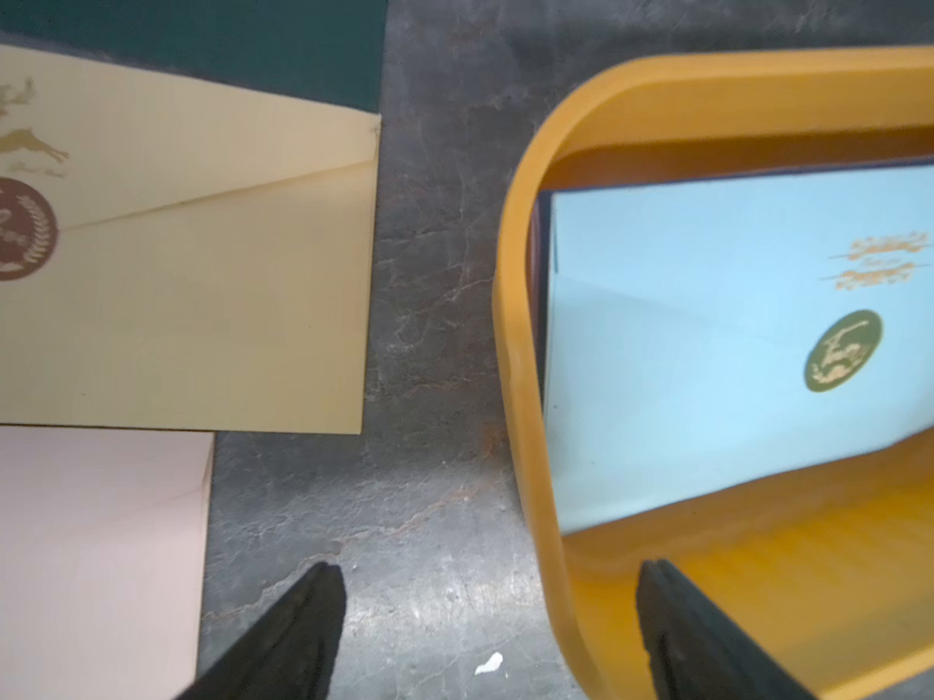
Starting from the current fingertip position, how should the arm move in the gripper frame to reach the tan paper envelope at (150,276)? Measure in centimetres. Use a full sentence.
The hand-frame displacement from the fingertips to the tan paper envelope at (150,276) is 11.1 centimeters left, 5.1 centimeters up and 6.3 centimeters forward.
lateral offset of the light blue paper envelope at (705,279) from the gripper fingers? Measure in centimetres. Use a full sentence.
To line the gripper up with the light blue paper envelope at (705,279), it needs to move 6.4 centimeters right.
What is the forward (approach-axis) distance from the jaw tips to the light blue paper envelope at (705,279)? Measure in centimetres. Use a full sentence.
Along the tool axis, the light blue paper envelope at (705,279) sits beyond the tool tip by 5.0 centimeters.
What vertical offset, in the gripper frame, lies between the light blue paper envelope at (705,279) and the gripper's approach axis? Measure in centimetres. Use a full sentence.
The TCP, moving up or down in the tool frame to center on the light blue paper envelope at (705,279), needs to go 5.4 centimeters up.
